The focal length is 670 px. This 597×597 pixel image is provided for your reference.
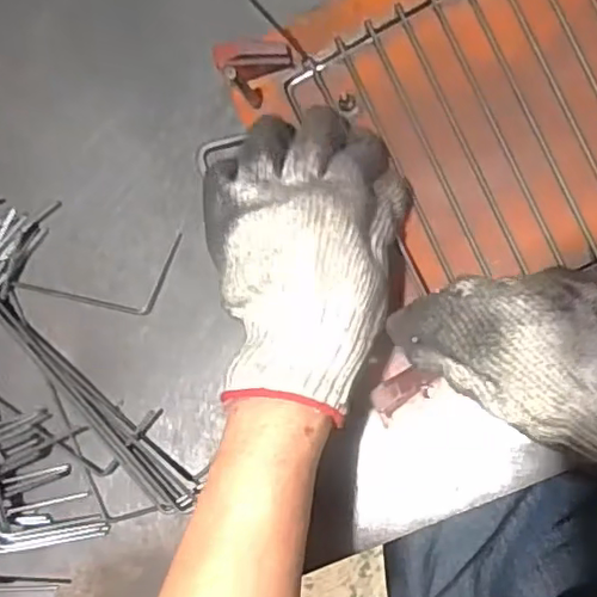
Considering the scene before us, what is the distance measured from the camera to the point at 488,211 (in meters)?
0.392

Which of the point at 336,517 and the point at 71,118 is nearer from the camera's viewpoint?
the point at 336,517

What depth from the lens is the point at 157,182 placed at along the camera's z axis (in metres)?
0.484

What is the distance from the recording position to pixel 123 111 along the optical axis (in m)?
0.508

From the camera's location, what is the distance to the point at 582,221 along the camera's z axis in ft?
1.226

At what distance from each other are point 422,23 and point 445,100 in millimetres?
50

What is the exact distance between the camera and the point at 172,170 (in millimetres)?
482

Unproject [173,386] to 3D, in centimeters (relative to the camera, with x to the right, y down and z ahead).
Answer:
(-7.4, 6.0, 45.6)

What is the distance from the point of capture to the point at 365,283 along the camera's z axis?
34.6 cm

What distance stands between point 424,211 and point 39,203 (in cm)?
26.4

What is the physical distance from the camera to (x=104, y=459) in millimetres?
460

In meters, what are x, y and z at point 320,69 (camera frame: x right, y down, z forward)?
(0.020, -0.133, 0.446)

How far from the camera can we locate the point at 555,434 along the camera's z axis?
28.9 centimetres

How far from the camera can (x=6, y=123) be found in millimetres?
543

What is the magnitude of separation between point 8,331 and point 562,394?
37.4 centimetres

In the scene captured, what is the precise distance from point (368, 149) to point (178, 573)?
0.244m

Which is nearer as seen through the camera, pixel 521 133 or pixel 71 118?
pixel 521 133

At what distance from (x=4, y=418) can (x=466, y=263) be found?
315mm

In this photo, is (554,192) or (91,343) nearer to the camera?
(554,192)

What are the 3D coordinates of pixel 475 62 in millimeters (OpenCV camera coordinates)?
(108, -136, 414)

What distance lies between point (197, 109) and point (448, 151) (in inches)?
6.80
